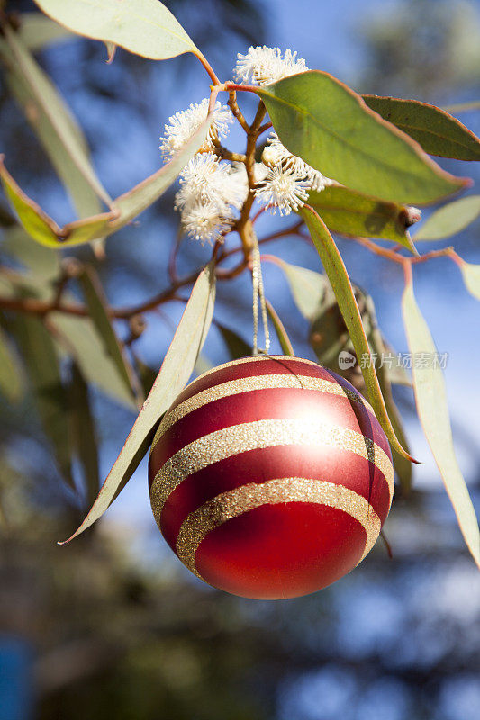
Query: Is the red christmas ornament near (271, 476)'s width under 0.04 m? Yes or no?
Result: No.
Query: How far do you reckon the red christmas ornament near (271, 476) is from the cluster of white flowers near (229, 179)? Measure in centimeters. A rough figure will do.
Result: 11 cm.
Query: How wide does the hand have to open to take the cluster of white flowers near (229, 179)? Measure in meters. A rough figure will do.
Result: 0.06 m.
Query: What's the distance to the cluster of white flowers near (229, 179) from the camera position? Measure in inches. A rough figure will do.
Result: 14 in.
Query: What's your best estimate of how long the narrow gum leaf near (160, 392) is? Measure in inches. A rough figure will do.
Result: 4 in.
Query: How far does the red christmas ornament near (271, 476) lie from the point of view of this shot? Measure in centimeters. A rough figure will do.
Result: 31 cm.
